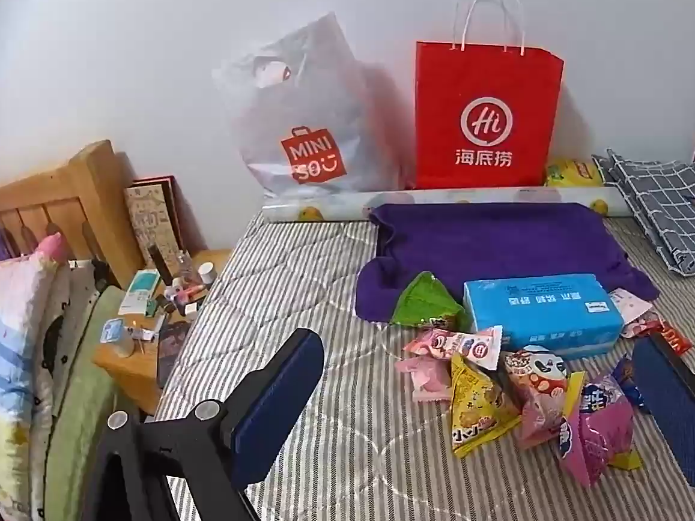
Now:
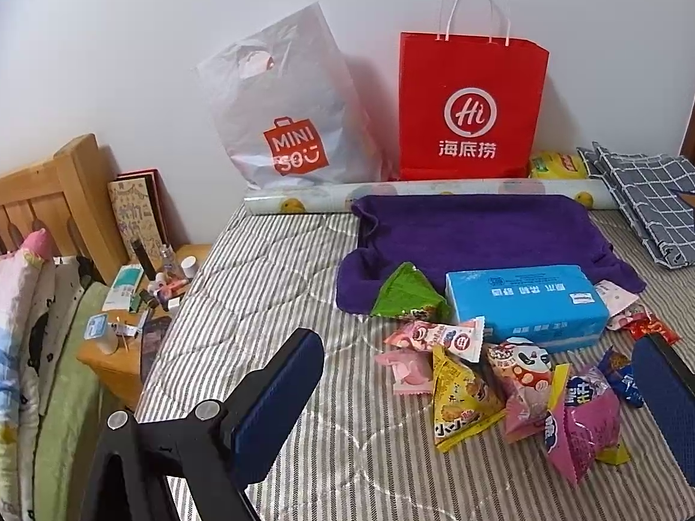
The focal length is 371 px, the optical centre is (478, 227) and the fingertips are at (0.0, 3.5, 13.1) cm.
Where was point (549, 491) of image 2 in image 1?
[563, 495]
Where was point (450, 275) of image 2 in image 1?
[468, 284]
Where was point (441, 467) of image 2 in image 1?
[458, 472]
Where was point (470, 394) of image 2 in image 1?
[488, 401]
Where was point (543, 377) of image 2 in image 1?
[559, 385]
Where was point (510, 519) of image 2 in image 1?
out of view
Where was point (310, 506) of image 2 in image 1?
[329, 509]
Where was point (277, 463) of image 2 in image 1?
[296, 467]
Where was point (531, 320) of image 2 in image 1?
[547, 328]
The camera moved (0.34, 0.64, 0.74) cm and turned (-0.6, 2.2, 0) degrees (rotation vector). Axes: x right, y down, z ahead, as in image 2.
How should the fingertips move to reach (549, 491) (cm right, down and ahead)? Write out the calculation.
Match in image 1: (563, 495)
Lens distortion: too large to triangulate
Depth by eye ≈ 24.2 cm
Right of the camera ≈ 5.8 cm
Down from the camera ≈ 21.5 cm
Offset = (right, down, depth) − fingertips = (5.8, 21.5, 24.2) − (0.0, 3.5, 13.1) = (5.8, 18.0, 11.1) cm
If I closed now, would that point be between the fingertips? no
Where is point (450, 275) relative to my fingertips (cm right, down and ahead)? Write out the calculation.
Match in image 1: (468, 284)
Lens distortion: small
Without the rotation = (468, 284) rotated by (0.6, -2.2, 0) degrees = (454, 280)
Parallax in y = 280 − 275 = 5 px, too small to triangulate
Depth by eye ≈ 39.8 cm
Right of the camera = (x − centre x) × depth ÷ focal length = (450 − 478) × 39.8 ÷ 371 = -3.0 cm
Down from the camera = (y − centre y) × depth ÷ focal length = (275 − 227) × 39.8 ÷ 371 = 5.1 cm
Offset = (right, down, depth) − fingertips = (-3.0, 5.1, 39.8) − (0.0, 3.5, 13.1) = (-3.0, 1.6, 26.7) cm
If I closed now, would that point be between the fingertips? no
